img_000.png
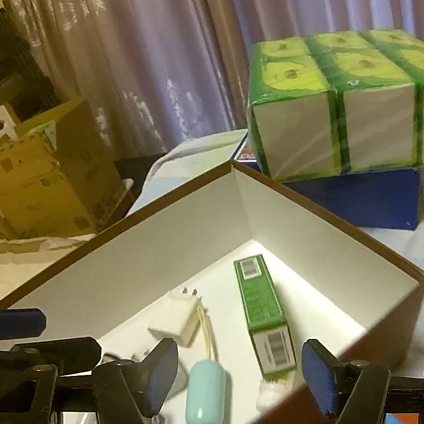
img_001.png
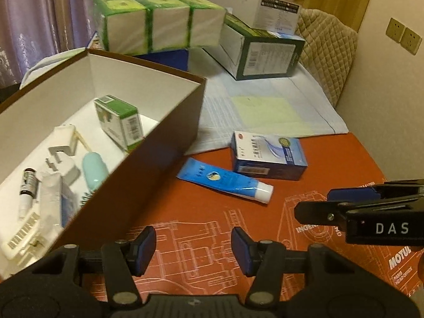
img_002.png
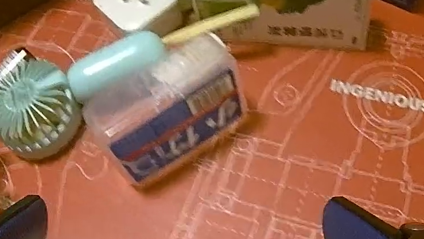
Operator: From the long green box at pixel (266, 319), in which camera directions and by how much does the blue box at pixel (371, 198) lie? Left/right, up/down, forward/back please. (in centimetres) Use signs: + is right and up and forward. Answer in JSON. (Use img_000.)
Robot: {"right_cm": 12.8, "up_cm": 11.2, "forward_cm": 12.3}
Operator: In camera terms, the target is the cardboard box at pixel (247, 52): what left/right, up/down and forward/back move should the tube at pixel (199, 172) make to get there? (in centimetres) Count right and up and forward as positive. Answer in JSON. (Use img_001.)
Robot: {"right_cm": 11.6, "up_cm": 27.9, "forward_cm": 12.4}
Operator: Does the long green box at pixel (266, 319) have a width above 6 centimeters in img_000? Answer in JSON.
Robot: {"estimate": false}
